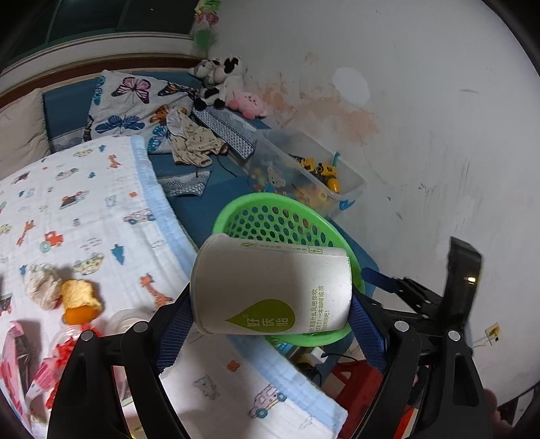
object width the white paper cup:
5 centimetres
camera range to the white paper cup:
10 centimetres
